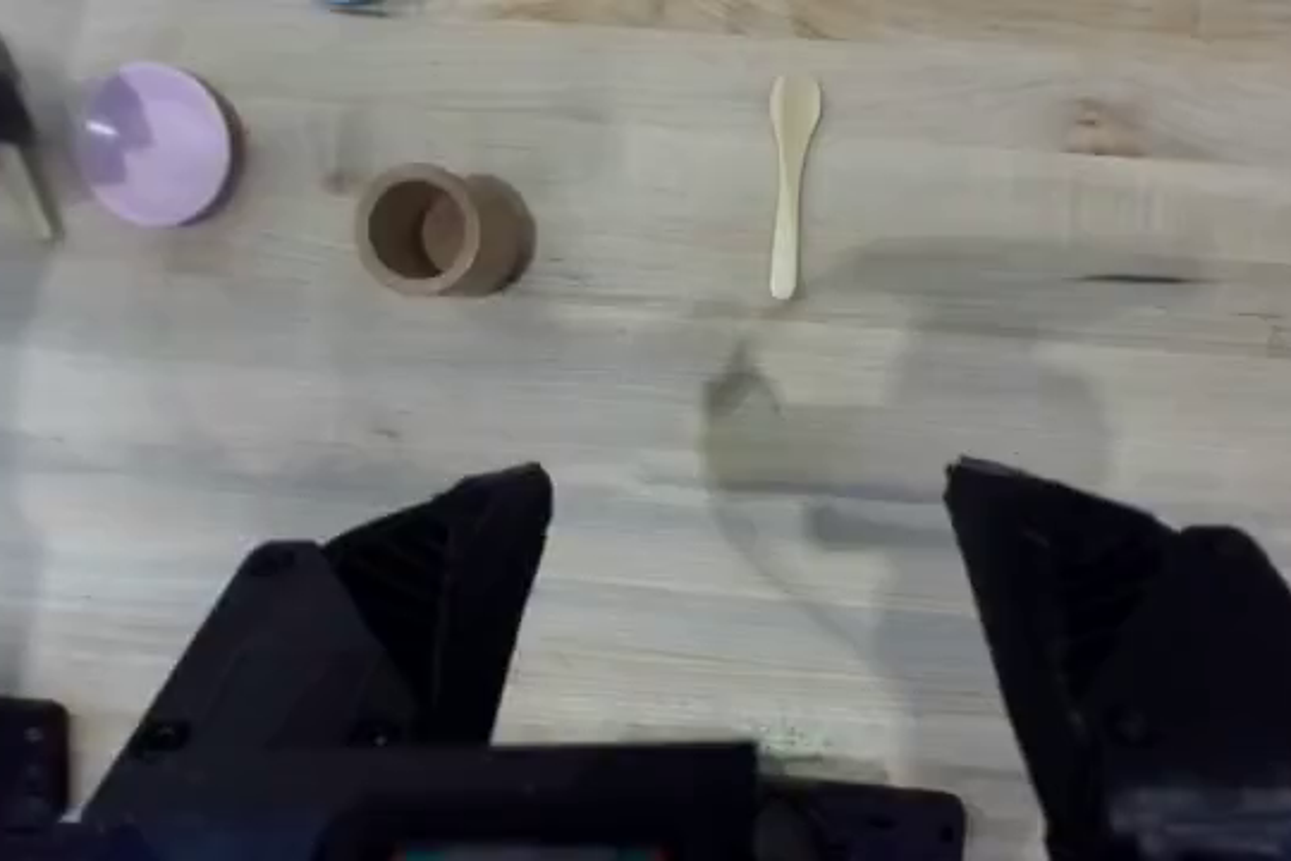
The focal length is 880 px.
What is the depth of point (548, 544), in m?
0.457
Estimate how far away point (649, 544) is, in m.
0.460
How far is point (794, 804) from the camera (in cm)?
46.3
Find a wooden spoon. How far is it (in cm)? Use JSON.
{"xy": [797, 94], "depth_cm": 42.6}
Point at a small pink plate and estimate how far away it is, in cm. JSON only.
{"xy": [154, 132], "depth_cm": 44.1}
